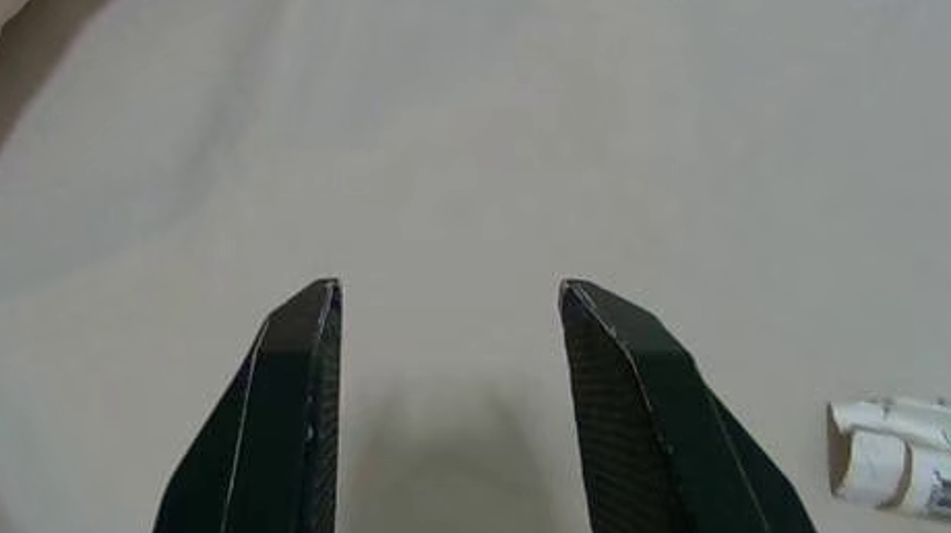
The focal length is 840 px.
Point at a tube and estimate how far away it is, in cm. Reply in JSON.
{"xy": [943, 465], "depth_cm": 22.5}
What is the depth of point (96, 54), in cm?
33.2
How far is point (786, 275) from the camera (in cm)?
26.7
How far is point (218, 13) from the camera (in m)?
0.344
